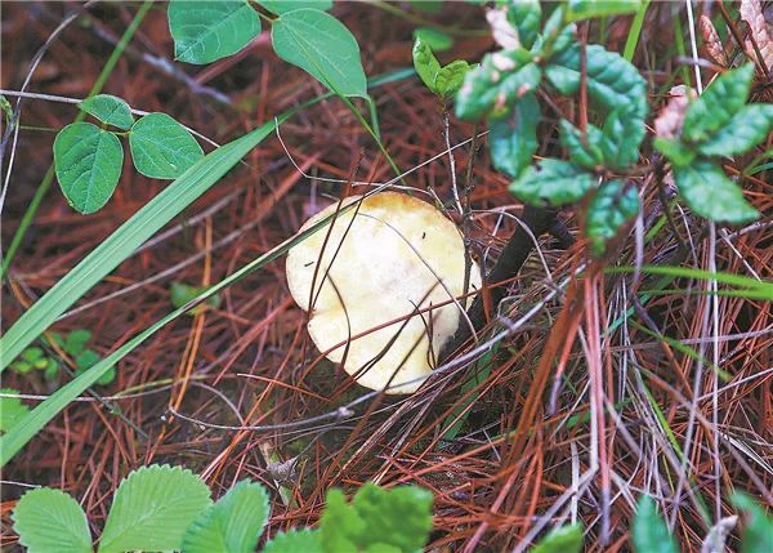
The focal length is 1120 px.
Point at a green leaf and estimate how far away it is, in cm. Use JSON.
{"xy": [601, 79], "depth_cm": 36.1}
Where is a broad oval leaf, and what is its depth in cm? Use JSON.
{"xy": [321, 49], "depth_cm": 45.9}
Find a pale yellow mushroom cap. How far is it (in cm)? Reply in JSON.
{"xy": [383, 288], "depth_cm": 45.3}
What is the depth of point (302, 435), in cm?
46.4
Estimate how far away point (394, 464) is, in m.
0.43
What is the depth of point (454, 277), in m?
0.46
